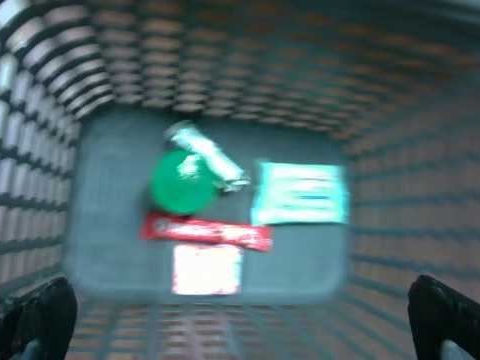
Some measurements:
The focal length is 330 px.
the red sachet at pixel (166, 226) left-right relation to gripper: left
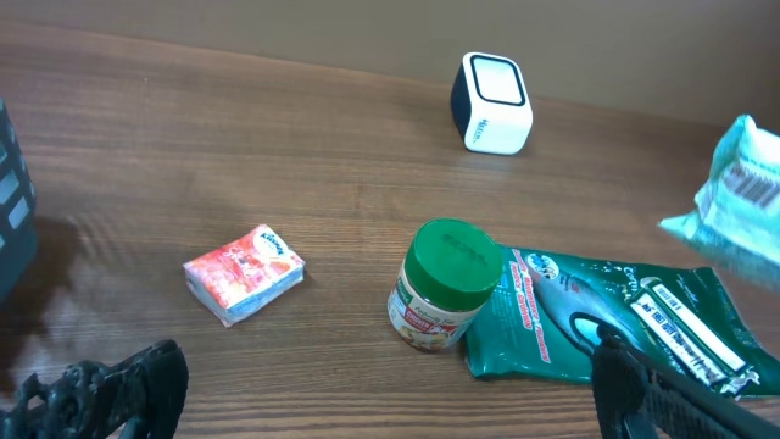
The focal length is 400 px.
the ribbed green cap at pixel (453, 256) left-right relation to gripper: right
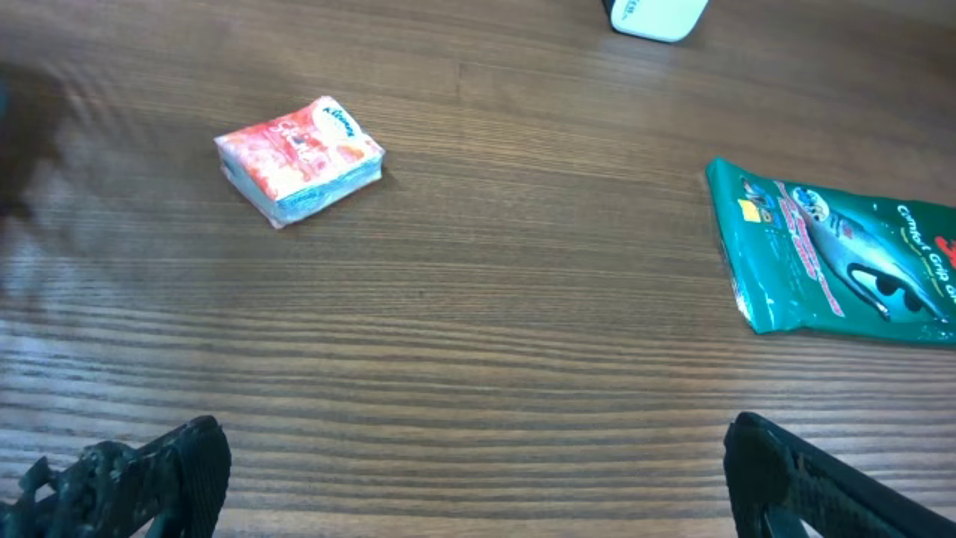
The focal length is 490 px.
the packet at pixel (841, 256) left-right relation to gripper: right
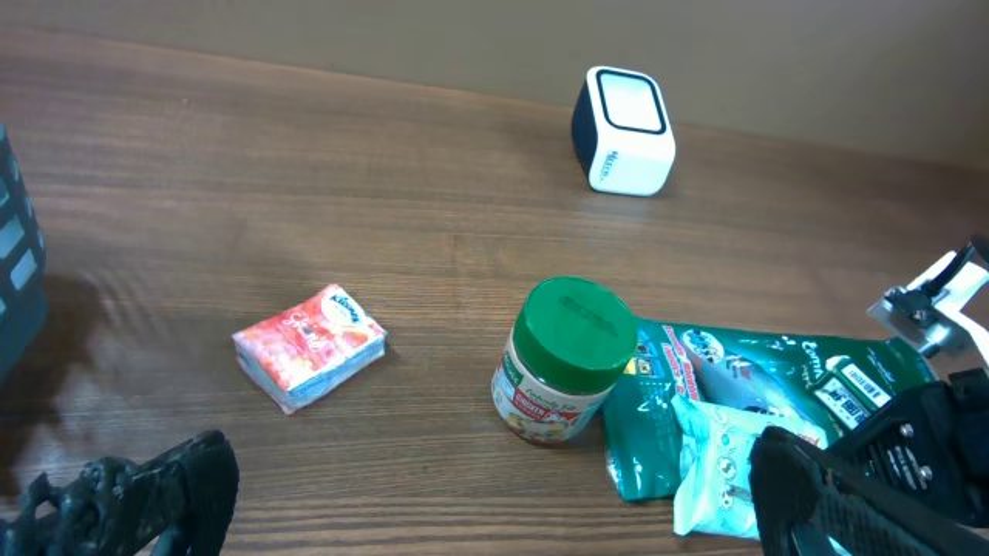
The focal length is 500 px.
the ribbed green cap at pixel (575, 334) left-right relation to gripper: right
